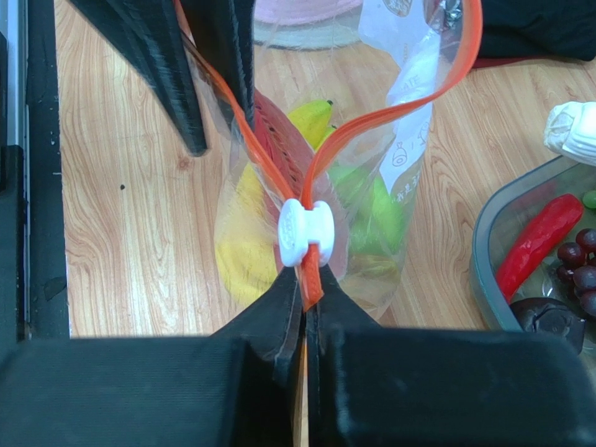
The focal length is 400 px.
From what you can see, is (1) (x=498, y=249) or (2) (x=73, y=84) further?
(2) (x=73, y=84)

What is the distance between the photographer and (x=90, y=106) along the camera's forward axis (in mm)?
420

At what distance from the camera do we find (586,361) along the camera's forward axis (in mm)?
350

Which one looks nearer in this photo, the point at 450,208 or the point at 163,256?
the point at 163,256

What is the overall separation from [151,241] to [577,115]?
0.37 metres

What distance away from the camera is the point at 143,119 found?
41.8 centimetres

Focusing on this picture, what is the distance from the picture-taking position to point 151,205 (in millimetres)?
383

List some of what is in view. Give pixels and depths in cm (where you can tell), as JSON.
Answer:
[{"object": "yellow banana", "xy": [313, 116]}, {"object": "red chilli", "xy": [537, 243], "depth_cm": 36.5}, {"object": "orange-red zipper", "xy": [379, 117]}, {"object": "zip-top bag", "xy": [384, 270]}, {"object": "grey tray", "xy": [496, 233]}]

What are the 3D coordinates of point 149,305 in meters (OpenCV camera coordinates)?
(-0.128, 0.071, 0.348)

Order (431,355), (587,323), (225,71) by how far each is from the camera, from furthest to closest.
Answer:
(587,323) > (225,71) > (431,355)

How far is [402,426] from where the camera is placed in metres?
0.03

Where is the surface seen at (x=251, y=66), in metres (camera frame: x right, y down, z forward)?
(-0.014, -0.049, 0.125)

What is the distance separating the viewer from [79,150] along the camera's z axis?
1.312 feet

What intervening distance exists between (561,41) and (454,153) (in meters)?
0.20

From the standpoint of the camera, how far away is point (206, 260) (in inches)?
14.43

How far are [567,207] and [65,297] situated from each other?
46.9 centimetres

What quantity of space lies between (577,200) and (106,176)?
1.492 feet

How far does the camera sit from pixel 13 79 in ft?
1.40
